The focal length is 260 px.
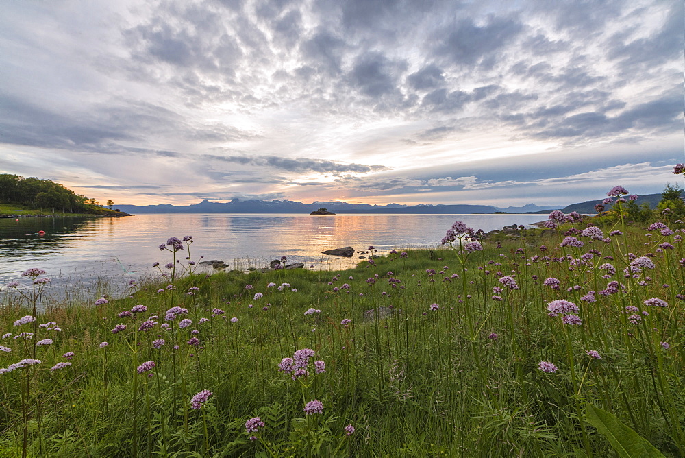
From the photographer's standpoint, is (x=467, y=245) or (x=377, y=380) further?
(x=377, y=380)

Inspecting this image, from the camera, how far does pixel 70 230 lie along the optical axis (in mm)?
58406

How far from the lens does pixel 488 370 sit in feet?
10.4

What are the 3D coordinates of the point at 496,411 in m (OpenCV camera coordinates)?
(1.20, 1.42, 2.05)

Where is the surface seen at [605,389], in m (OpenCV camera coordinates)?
(1.98, 1.21, 1.98)

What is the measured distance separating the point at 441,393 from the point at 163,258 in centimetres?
2948

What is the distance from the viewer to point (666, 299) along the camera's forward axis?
3541 mm

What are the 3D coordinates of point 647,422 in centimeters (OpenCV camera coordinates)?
(250, 158, 215)

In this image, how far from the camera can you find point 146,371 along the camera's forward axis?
8.11 ft

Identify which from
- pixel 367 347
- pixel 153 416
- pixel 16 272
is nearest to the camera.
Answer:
pixel 153 416

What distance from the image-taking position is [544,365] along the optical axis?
224 centimetres

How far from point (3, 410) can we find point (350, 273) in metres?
15.4

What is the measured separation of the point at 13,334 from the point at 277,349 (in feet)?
22.3

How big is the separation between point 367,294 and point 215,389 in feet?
24.9

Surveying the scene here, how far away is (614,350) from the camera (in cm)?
239

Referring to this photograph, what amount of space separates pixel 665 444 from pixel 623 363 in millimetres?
626

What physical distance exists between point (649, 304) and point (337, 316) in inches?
213

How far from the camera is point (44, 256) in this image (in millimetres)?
25812

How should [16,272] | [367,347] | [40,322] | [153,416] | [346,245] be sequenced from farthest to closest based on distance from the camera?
[346,245], [16,272], [40,322], [367,347], [153,416]

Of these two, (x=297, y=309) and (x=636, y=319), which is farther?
(x=297, y=309)

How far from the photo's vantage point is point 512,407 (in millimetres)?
2738

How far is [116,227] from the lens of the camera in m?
67.9
